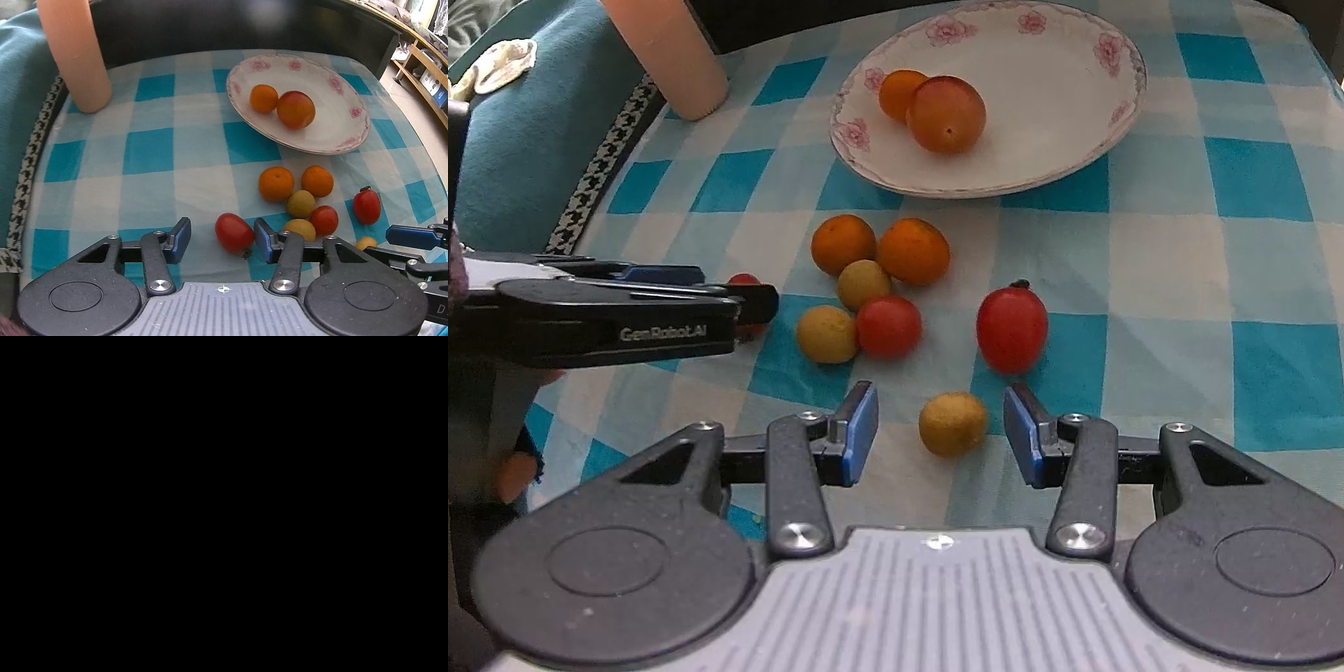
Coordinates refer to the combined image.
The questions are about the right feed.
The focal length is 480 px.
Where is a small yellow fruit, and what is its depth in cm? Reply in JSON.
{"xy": [953, 424], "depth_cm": 17.4}
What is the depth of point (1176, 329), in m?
0.19
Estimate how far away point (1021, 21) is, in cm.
29.0
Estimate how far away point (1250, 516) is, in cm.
5.4
